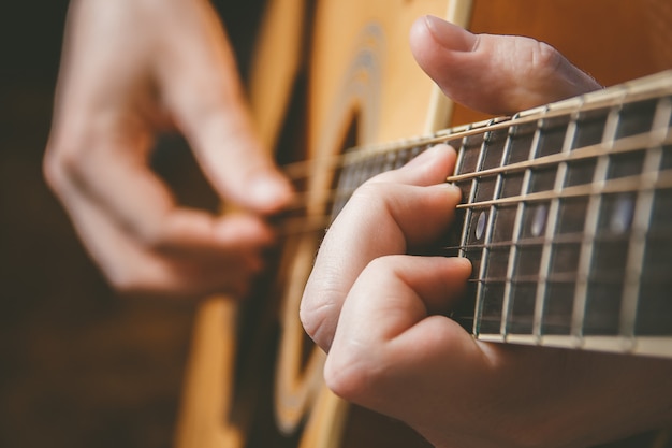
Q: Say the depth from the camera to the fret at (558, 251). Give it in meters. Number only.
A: 0.213
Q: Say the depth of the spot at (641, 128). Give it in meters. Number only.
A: 0.201
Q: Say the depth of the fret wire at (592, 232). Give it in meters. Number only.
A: 0.206
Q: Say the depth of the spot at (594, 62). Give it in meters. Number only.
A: 0.292
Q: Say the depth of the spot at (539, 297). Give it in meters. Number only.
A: 0.216
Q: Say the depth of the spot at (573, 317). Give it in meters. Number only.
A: 0.207
